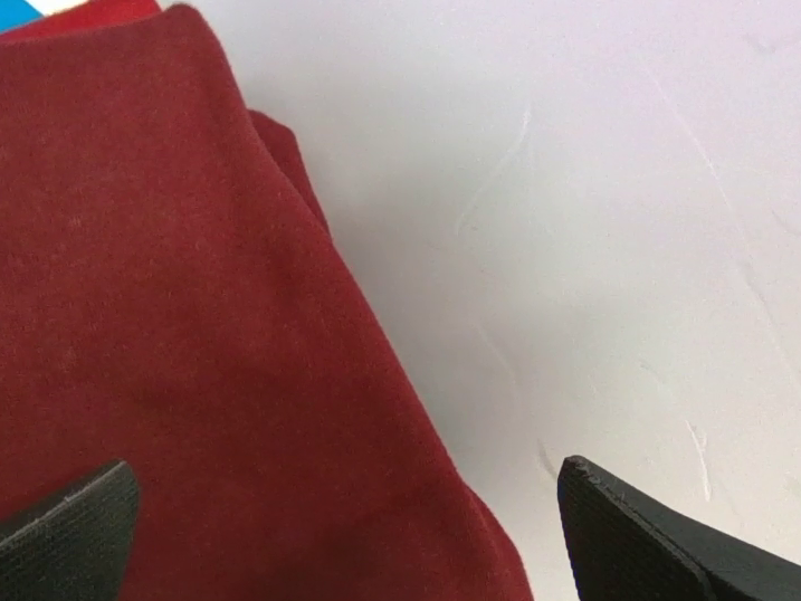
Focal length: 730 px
Estimate the straight-line distance from the gripper tips to the cloth @ 3,287. A rough figure will do. Reply in plain English.
Answer: The cloth @ 3,287 sits 11 cm from the gripper's fingertips.
